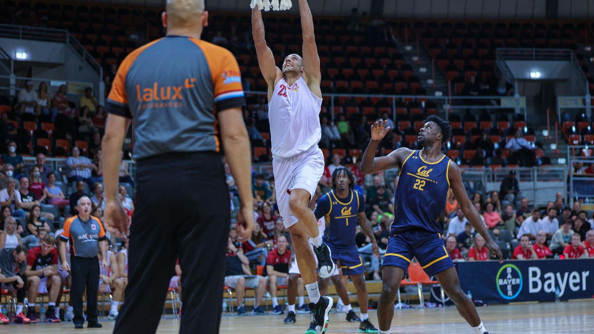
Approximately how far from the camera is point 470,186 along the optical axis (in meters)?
20.3

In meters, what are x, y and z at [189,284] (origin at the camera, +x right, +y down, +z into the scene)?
(-0.56, 0.61, 3.60)

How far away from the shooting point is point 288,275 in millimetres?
14734

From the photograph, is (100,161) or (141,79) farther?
(100,161)

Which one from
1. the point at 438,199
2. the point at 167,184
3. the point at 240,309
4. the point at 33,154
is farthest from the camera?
the point at 33,154

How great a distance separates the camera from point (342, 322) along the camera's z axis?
12188mm

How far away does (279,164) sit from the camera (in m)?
7.47

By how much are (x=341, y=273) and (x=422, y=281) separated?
466 centimetres

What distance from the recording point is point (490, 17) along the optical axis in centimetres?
3359

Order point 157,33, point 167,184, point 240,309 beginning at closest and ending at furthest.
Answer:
1. point 167,184
2. point 240,309
3. point 157,33

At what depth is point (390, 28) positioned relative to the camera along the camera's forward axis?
1232 inches

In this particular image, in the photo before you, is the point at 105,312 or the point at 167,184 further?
the point at 105,312

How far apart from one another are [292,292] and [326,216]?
1.67 m

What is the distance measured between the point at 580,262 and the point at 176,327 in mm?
10515

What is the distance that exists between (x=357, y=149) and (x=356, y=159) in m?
1.20

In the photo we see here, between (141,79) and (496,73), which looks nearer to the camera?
(141,79)

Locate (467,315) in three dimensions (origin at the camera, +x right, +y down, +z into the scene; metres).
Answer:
(1.71, 1.49, 6.94)

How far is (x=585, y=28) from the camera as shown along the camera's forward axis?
3262cm

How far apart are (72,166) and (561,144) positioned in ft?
60.0

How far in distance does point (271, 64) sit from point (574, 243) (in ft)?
40.7

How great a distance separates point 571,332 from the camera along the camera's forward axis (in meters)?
8.89

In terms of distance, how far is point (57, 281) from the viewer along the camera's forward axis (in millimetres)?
13078

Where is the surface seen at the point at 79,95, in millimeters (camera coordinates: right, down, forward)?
(-6902, -2270, 22031)
